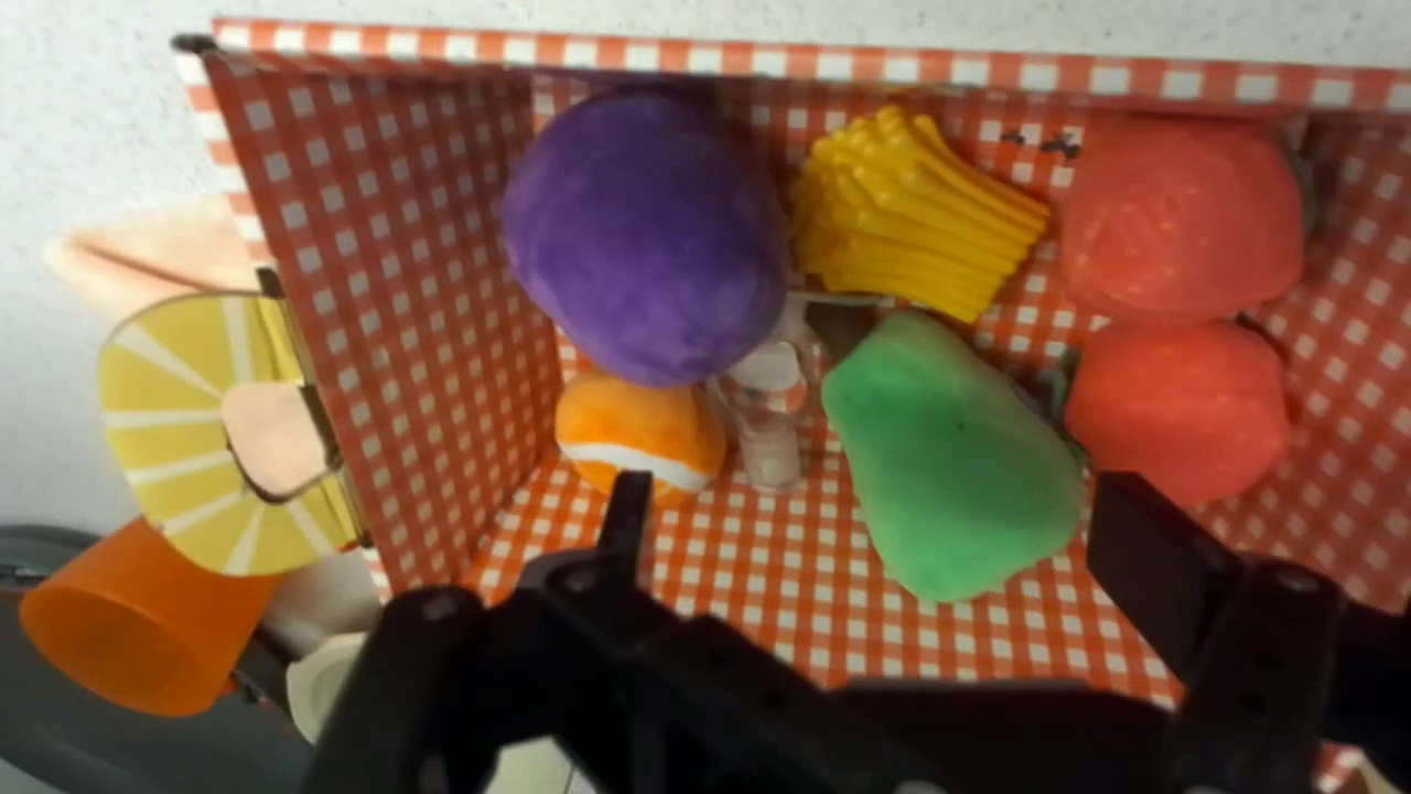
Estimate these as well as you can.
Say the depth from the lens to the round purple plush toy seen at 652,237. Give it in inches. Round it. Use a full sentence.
The round purple plush toy seen at 652,237 has a depth from the camera of 7 inches.
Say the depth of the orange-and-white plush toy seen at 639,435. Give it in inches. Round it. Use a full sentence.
The orange-and-white plush toy seen at 639,435 has a depth from the camera of 10 inches.
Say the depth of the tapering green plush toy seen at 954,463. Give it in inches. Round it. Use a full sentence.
The tapering green plush toy seen at 954,463 has a depth from the camera of 9 inches.
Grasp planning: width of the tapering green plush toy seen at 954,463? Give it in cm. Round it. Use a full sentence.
The span of the tapering green plush toy seen at 954,463 from edge to edge is 8 centimeters.
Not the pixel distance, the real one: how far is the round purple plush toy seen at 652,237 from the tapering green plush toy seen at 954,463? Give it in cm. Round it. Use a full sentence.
The tapering green plush toy seen at 954,463 lies at a distance from the round purple plush toy seen at 652,237 of about 11 centimeters.
